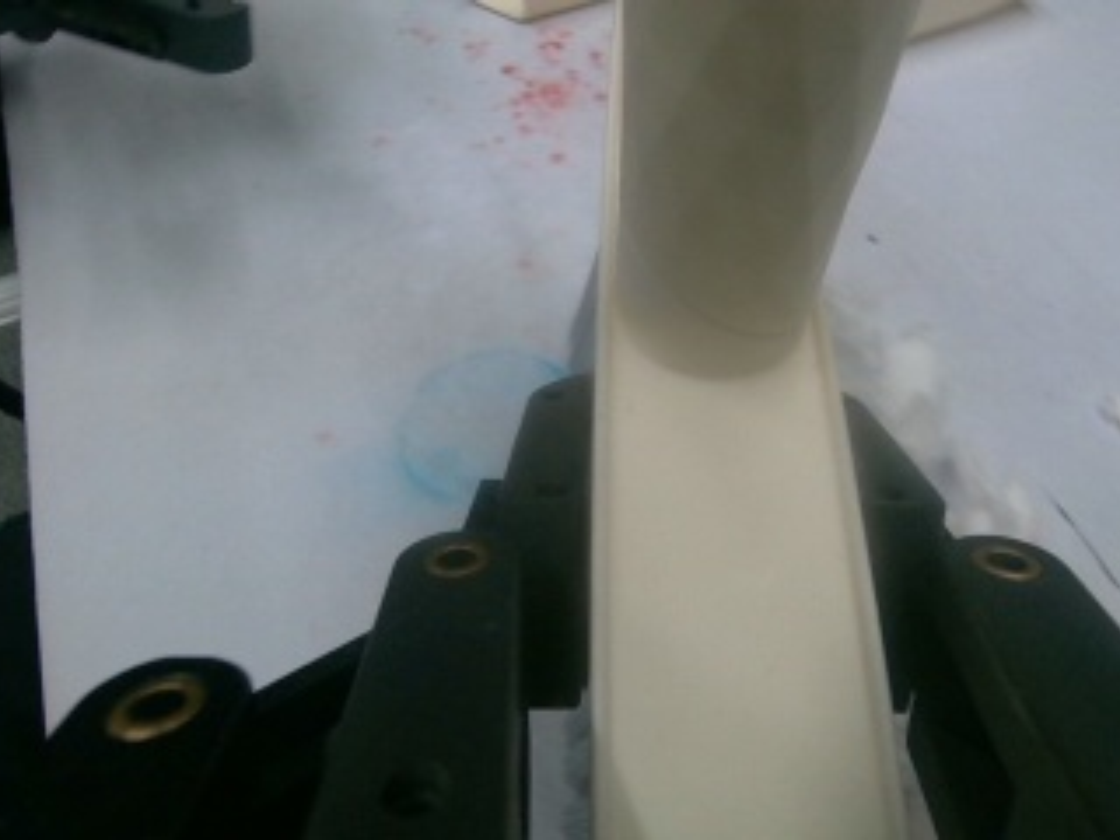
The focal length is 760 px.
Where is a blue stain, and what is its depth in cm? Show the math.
Position in the image: (463, 414)
Edges: (422, 490), (509, 350)
Apparent size = sqrt((509 - 422)^2 + (490 - 350)^2) = 165 px
True size ≈ 4.2 cm
Distance = focal length * true size / apparent size = 760 * 4.2 / 165 = 19.3 cm
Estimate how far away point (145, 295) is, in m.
0.21
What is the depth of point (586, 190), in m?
0.23
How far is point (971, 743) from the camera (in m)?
0.07
